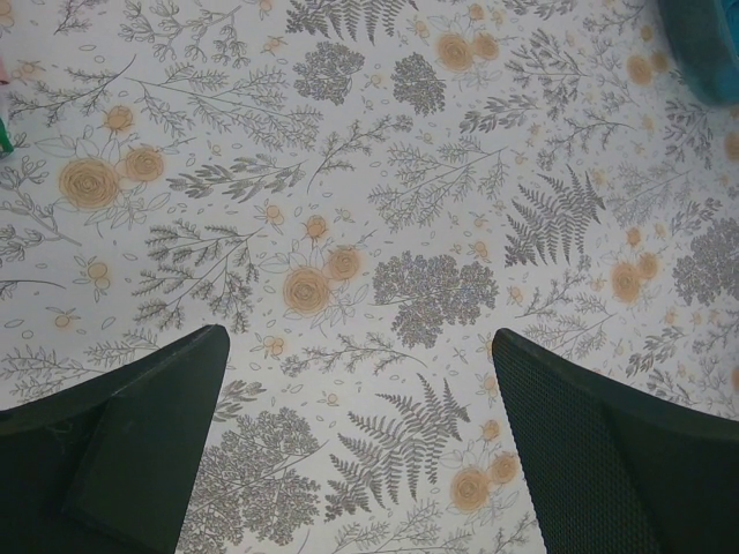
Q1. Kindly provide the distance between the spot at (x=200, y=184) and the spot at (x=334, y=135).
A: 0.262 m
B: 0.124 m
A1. B: 0.124 m

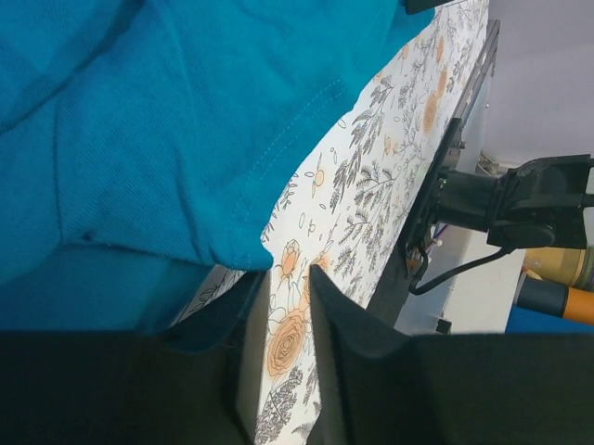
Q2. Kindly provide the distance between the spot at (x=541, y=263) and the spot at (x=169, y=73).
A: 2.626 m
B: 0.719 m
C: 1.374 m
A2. A: 2.626 m

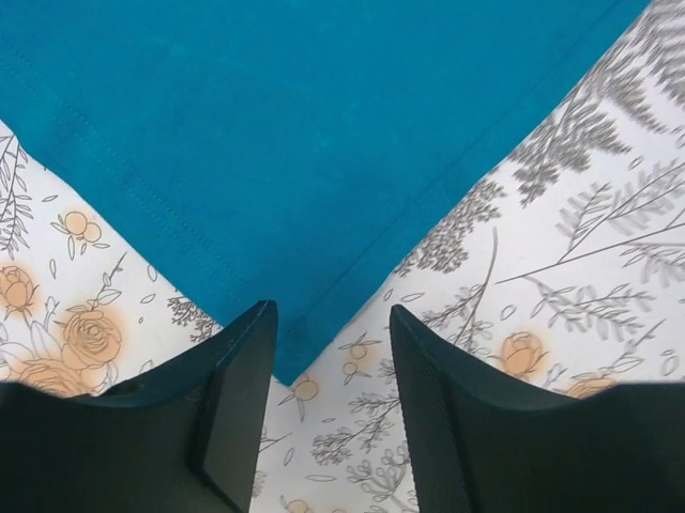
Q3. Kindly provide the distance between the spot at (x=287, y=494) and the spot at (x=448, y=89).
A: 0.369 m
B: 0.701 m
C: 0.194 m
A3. C: 0.194 m

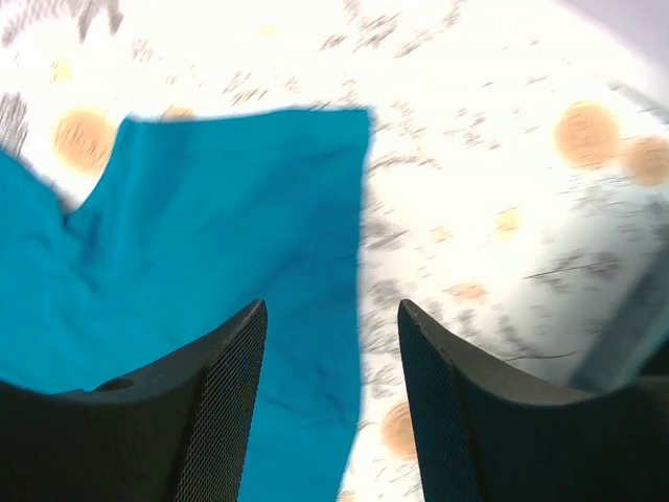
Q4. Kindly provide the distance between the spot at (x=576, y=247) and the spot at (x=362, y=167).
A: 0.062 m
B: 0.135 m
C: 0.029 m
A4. B: 0.135 m

